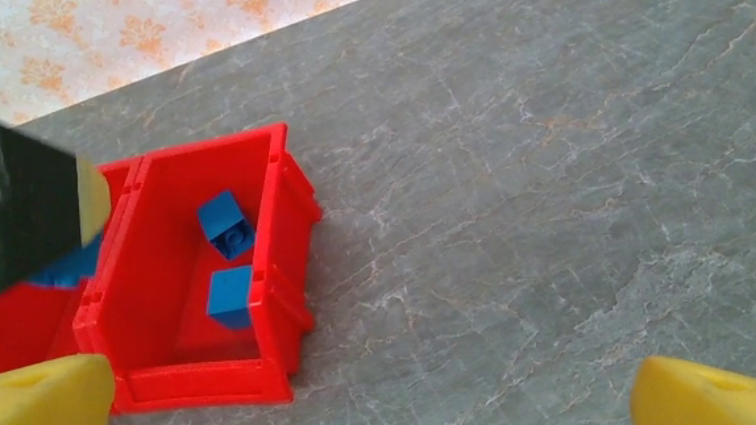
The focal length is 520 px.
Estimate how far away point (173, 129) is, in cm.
54.3
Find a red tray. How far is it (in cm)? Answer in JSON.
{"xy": [140, 313], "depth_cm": 34.9}
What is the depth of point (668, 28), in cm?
41.5
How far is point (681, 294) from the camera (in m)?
0.294
